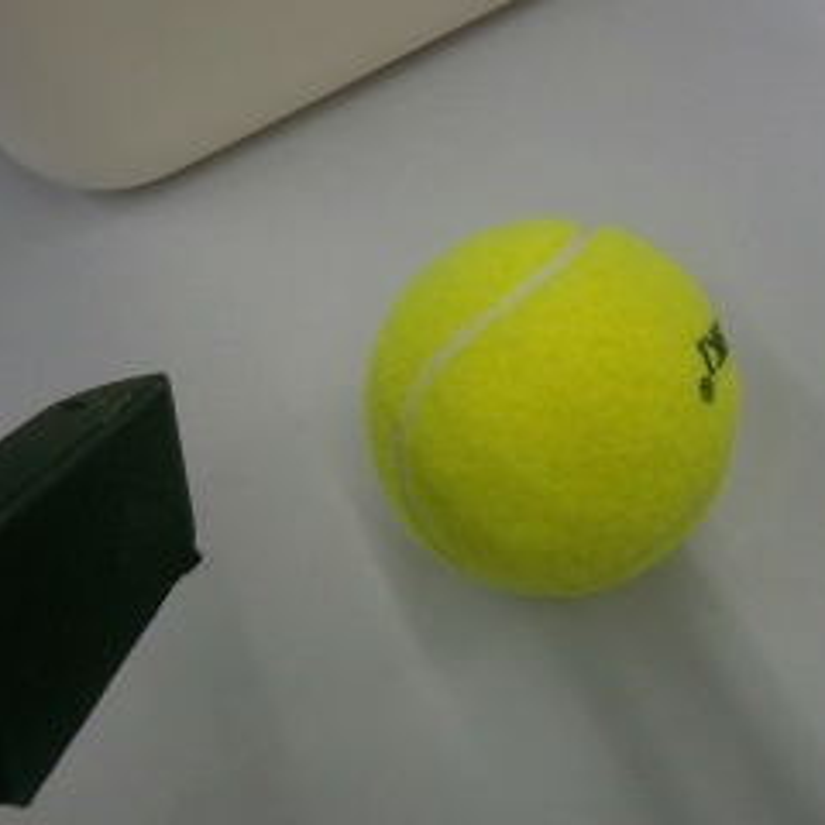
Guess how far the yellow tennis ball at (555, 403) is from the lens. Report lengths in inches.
4.2
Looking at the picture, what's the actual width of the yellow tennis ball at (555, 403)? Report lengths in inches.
2.4
